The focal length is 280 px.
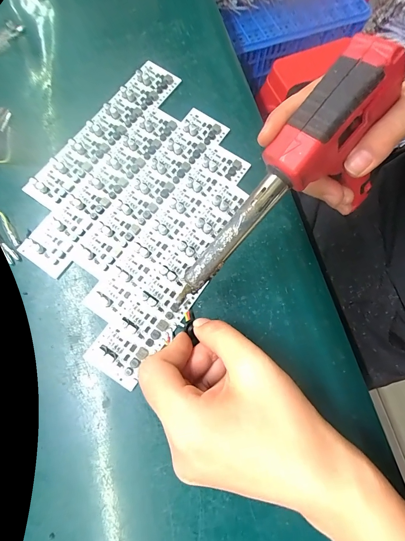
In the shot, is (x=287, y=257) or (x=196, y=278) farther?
(x=287, y=257)

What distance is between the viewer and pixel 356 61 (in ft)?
0.479

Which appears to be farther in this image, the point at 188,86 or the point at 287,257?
the point at 188,86

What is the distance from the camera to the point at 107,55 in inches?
11.52

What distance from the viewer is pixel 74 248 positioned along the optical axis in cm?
22.6

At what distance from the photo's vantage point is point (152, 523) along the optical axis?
7.05 inches

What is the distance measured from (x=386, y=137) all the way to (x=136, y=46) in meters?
0.264

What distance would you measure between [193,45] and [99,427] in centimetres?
35.7

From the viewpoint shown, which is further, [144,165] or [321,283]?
[144,165]

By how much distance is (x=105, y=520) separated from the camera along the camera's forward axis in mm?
180

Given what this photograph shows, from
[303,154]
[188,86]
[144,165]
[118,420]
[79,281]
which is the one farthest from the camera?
[188,86]

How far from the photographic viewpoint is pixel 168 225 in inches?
9.12

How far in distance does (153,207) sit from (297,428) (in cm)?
18.3

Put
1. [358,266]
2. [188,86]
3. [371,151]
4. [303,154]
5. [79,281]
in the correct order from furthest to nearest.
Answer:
[358,266]
[188,86]
[79,281]
[371,151]
[303,154]

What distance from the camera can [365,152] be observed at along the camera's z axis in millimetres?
176

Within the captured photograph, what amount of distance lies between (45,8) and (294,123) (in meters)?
0.330

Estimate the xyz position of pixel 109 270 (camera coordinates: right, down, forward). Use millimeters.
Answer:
(-73, 0, 221)

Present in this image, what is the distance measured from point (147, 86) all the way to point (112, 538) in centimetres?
35.6

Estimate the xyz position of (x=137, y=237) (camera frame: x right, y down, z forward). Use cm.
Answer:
(-5.3, -2.7, 22.9)

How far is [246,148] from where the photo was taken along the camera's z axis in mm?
255

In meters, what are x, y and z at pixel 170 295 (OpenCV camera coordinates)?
(-0.024, 0.018, 0.213)

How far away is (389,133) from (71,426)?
0.279 meters

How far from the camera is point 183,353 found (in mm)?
173
